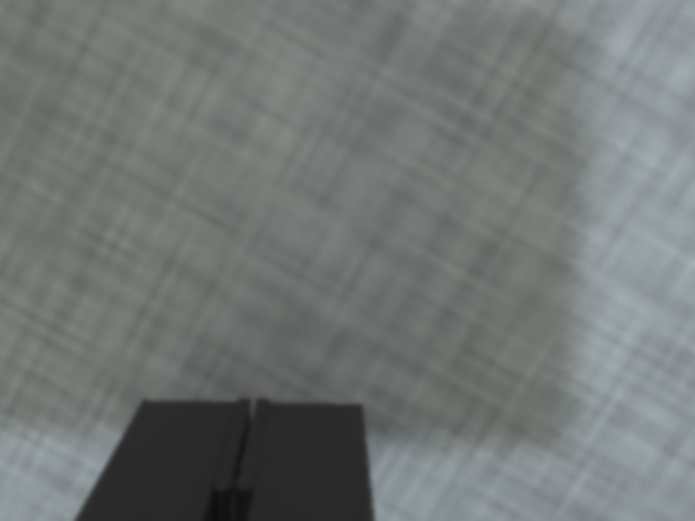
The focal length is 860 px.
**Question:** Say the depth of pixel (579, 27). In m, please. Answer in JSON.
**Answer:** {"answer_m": 0.121}

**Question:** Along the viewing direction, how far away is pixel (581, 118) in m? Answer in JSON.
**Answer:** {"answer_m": 0.124}

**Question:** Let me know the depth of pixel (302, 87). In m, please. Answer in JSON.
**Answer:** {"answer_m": 0.123}

